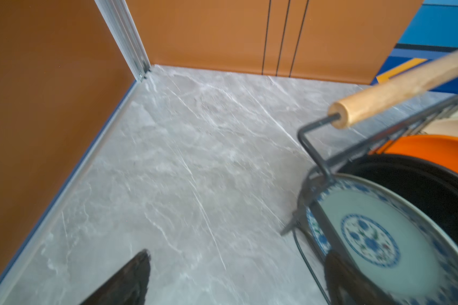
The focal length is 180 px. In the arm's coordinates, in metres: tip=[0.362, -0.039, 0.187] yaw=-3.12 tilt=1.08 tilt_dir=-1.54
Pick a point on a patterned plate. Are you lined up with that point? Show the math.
Patterned plate: at (404, 268)
Where the gripper would land if it went straight down: (236, 282)
Error right in the image ≈ 0.150 m
Error up in the image ≈ 0.005 m
Image right, in the arm's axes = (cos(yaw), sin(yaw)) = (cos(-3.12), sin(-3.12)) = (-1.000, -0.022)
Image up, in the arm's axes = (-sin(yaw), cos(yaw)) = (0.022, -1.000)
Move = error right · image right + error up · image up = 0.150 · (-1.000, -0.022) + 0.005 · (0.022, -1.000) = (-0.150, -0.008) m
Target = tip + move = (0.362, -0.039) + (-0.150, -0.008) = (0.212, -0.047) m
Distance to move = √((-0.150)² + (-0.008)²) = 0.150 m
Lined up (within 0.02 m)? 0.150 ≥ 0.02, so no
